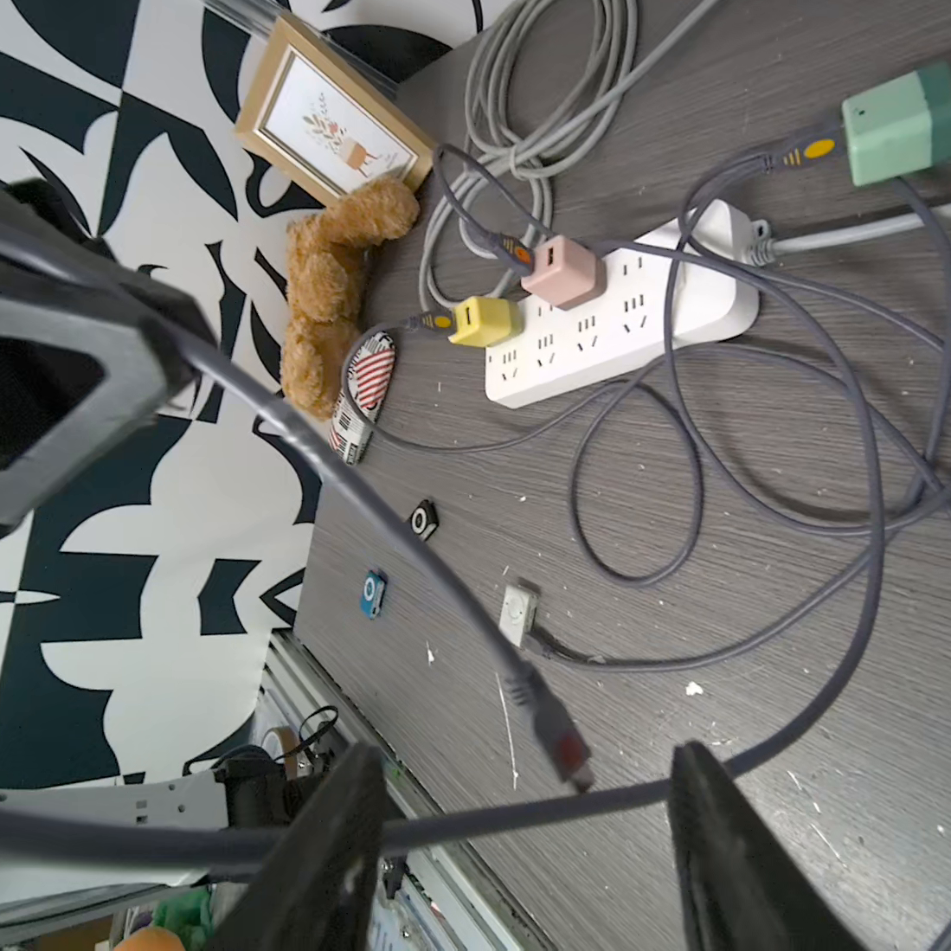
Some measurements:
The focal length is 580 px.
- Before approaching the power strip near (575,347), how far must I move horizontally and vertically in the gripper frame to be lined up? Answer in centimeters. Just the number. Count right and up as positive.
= [2.5, -4.5]
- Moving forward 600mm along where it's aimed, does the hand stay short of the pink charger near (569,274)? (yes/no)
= no
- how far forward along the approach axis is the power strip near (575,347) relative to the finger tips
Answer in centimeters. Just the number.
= 33.8
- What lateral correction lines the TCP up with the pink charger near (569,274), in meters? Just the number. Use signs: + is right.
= 0.018
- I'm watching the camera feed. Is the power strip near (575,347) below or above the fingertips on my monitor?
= above
